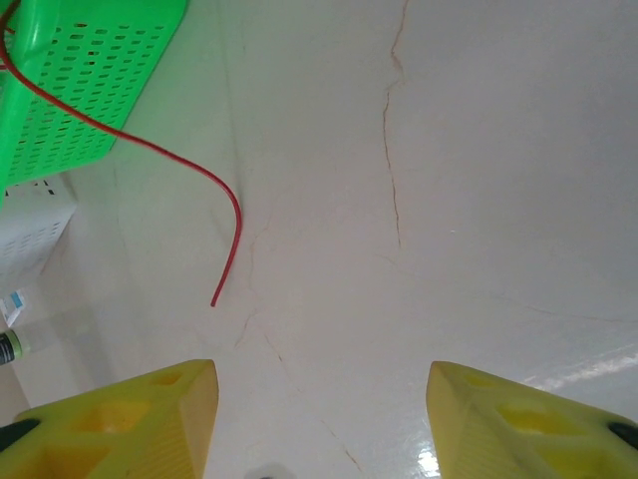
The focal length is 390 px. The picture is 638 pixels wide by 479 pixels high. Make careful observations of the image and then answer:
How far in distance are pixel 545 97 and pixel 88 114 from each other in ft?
0.842

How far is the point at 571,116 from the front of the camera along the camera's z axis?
0.138 metres

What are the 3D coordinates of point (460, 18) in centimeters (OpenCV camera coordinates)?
(5.6, -8.6, 15.1)

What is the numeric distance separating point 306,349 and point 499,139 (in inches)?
6.35

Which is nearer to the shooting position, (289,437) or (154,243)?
(289,437)

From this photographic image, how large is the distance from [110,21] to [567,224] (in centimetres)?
23.0

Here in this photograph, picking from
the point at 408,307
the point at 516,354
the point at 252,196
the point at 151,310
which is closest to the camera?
the point at 516,354

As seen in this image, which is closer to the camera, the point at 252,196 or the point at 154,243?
the point at 252,196

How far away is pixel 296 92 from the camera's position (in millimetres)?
204

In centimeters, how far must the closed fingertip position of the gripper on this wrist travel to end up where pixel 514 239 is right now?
10.7

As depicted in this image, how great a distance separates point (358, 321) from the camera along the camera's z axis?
215 millimetres

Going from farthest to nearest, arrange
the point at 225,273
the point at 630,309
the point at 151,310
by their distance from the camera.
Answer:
the point at 151,310 → the point at 225,273 → the point at 630,309

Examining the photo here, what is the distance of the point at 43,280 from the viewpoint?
1.632 feet

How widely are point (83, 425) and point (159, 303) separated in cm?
28.8

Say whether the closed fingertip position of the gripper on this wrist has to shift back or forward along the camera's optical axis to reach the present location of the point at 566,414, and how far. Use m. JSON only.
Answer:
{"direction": "back", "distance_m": 0.027}

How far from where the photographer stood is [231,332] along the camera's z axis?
285 millimetres

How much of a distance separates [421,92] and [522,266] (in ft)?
0.276

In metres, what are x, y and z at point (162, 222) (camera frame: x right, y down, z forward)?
(-0.120, -0.014, 0.304)

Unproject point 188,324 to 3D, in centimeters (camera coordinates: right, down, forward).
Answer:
(-10.4, 6.9, 31.7)

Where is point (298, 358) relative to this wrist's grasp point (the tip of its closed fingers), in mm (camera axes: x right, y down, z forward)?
(-13, 42, 155)

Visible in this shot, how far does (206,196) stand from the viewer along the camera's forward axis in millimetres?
266

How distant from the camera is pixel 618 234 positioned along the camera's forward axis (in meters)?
0.138

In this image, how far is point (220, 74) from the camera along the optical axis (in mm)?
232

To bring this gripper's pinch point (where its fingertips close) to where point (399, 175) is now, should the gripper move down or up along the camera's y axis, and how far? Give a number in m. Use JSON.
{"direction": "up", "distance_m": 0.063}

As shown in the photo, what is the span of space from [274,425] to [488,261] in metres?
0.198

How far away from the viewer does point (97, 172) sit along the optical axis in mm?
347
